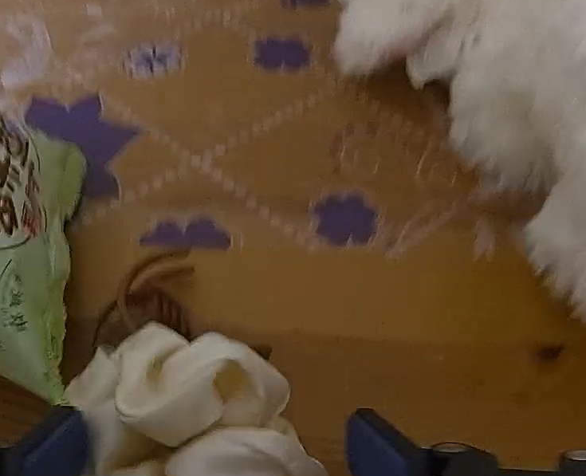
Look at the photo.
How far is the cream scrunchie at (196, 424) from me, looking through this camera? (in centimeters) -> 13.2 centimetres or so.
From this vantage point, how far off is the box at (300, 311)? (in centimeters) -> I can't tell, because I don't see any box.
